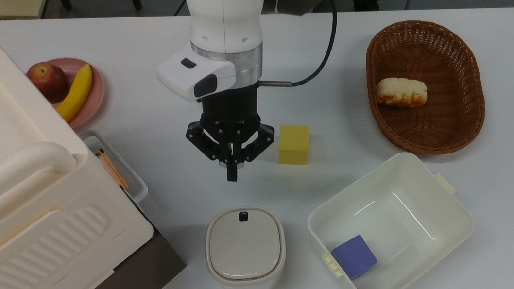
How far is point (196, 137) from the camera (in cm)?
61.6
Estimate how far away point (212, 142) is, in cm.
64.6
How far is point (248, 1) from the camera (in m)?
0.47
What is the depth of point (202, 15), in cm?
47.1
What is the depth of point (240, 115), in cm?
56.6
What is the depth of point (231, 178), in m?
0.68
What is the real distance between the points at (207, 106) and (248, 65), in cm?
8.5
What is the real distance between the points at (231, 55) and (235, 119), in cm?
9.4
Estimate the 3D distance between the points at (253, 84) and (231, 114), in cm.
5.0
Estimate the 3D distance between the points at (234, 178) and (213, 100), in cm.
15.6
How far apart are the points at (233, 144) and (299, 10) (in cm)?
20.1
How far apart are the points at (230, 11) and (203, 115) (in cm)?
17.2
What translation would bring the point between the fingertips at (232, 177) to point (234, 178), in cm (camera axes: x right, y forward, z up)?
0.5, -1.3, -0.1
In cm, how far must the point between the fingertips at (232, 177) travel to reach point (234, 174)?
2.1
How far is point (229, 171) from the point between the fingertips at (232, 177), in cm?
2.5
